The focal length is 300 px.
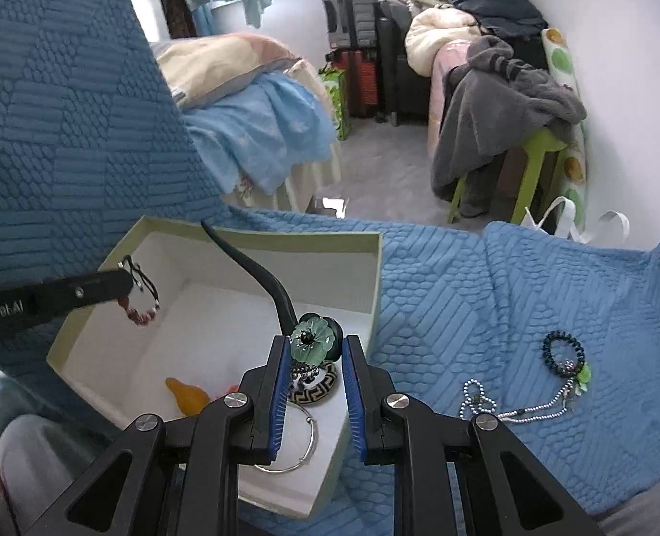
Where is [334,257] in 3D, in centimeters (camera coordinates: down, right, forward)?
(-0.8, 0.3, 22.0)

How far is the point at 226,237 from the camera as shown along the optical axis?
233 millimetres

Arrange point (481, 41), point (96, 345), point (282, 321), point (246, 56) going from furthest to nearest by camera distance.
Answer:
1. point (481, 41)
2. point (246, 56)
3. point (96, 345)
4. point (282, 321)

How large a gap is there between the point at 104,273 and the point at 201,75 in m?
0.373

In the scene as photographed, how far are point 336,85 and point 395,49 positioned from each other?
0.375 metres

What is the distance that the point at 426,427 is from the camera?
67mm

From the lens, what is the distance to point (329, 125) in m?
0.670

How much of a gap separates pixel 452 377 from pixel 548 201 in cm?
85.6

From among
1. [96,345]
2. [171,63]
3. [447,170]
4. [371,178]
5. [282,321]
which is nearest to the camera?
[282,321]

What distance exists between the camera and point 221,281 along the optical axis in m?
0.307

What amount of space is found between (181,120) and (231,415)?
352 millimetres

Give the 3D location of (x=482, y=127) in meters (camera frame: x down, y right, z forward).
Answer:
(-0.347, 0.385, 0.602)

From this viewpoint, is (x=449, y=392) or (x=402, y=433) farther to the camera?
(x=449, y=392)

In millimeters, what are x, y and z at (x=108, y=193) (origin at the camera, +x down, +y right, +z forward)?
(-74, -218, 223)

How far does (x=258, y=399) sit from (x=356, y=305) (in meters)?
0.196

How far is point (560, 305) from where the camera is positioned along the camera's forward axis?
10.20 inches

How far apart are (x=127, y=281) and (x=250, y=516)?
0.203 metres

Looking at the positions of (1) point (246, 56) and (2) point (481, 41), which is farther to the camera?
(2) point (481, 41)

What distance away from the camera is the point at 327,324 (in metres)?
0.129

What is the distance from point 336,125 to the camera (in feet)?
4.353

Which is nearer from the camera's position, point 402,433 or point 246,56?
point 402,433

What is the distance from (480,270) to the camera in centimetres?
30.0

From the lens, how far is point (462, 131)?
0.688 meters
